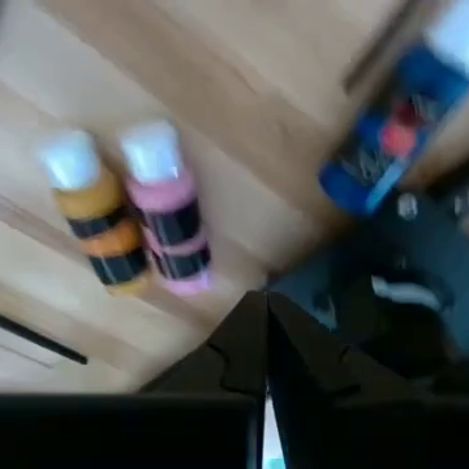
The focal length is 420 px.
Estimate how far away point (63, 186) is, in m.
0.212
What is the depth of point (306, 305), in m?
0.256
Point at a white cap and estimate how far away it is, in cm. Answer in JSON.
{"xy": [151, 138], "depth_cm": 20.1}
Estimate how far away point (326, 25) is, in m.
0.186
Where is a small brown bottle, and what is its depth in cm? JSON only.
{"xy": [85, 183], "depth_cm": 21.2}
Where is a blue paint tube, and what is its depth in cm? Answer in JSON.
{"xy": [438, 71], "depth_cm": 17.1}
